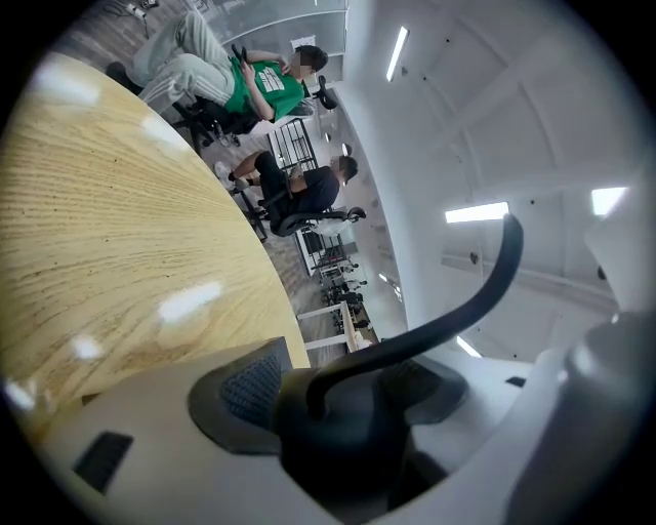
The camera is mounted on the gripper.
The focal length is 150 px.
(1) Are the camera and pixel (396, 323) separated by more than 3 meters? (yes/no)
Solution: yes
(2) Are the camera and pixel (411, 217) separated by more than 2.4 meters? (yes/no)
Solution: yes
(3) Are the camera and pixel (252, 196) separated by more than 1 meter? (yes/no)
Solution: yes
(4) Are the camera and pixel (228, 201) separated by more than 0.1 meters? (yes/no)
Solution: yes
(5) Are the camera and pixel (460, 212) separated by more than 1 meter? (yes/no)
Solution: yes
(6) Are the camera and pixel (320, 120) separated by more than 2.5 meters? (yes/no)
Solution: yes
